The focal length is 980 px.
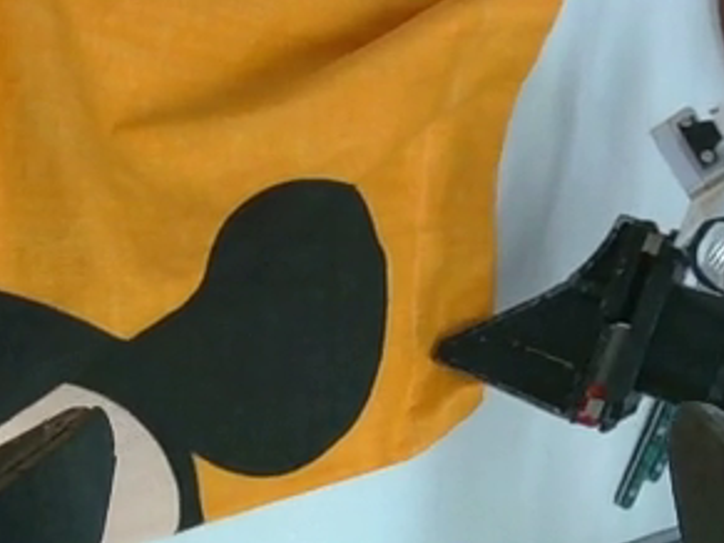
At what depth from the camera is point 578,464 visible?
1.980 ft

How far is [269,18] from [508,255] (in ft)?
0.633

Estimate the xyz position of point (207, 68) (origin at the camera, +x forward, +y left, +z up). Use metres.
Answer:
(0.393, 0.062, 0.081)

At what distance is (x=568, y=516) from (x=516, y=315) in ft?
0.630

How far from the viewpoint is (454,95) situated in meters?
0.465

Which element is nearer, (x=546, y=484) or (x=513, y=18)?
(x=513, y=18)

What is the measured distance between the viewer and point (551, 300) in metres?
0.474

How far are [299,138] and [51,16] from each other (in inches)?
4.57

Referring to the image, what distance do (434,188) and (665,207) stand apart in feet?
0.654

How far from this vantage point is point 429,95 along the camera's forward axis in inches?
17.68

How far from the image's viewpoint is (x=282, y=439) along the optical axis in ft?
1.484

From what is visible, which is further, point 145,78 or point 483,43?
point 483,43

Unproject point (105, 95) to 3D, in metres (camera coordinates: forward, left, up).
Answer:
(0.369, 0.096, 0.066)

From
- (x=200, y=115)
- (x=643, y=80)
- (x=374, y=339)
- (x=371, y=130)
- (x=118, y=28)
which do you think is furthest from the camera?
(x=643, y=80)

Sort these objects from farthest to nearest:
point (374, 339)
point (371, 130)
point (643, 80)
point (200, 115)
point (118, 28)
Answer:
point (643, 80)
point (374, 339)
point (371, 130)
point (200, 115)
point (118, 28)

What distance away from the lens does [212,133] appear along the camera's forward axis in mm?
399

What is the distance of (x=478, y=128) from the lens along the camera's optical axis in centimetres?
49.2

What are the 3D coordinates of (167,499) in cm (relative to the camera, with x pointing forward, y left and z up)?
(41.9, 8.4, -9.9)

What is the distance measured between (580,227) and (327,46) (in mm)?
208

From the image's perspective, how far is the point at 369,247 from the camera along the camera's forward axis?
0.462m

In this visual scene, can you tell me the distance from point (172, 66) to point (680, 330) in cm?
24.9

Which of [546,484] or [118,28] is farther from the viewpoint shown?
[546,484]

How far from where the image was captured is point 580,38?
1.733 feet
